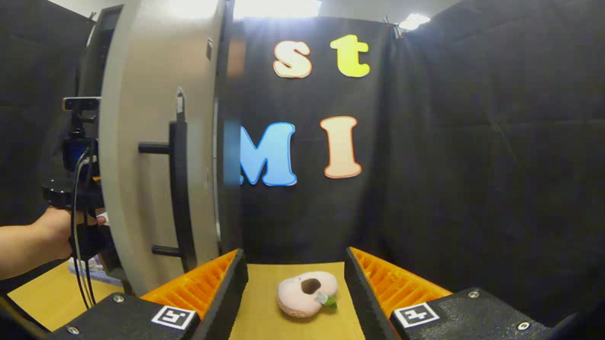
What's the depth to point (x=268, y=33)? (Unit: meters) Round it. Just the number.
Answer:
1.06
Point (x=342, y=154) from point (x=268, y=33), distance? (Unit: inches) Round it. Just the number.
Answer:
31
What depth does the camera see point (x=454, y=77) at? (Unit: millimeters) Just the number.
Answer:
699
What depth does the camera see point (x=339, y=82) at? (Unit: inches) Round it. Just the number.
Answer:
41
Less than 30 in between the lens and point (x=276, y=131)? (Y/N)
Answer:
N
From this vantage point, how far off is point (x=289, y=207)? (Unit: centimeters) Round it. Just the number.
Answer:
96
